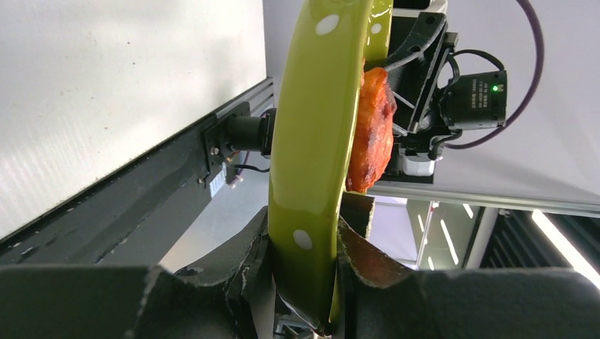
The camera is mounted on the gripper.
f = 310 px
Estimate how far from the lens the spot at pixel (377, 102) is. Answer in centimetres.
15.1 centimetres.
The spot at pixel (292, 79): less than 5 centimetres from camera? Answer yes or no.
No.
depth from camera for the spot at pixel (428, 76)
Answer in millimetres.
256 millimetres.
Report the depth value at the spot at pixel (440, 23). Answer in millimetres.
243 millimetres.
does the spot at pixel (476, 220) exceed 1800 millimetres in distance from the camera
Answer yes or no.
Yes.
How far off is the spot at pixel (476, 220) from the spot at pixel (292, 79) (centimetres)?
452.0 centimetres.
